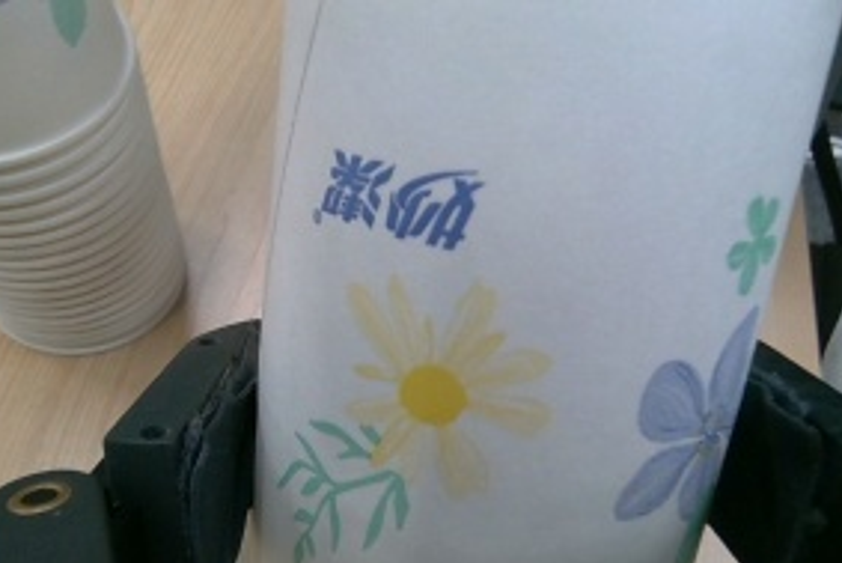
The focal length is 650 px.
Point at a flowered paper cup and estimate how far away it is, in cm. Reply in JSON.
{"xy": [542, 150], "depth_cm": 5.8}
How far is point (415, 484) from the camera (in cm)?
7.1
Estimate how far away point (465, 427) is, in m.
0.068
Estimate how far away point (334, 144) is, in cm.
6.3
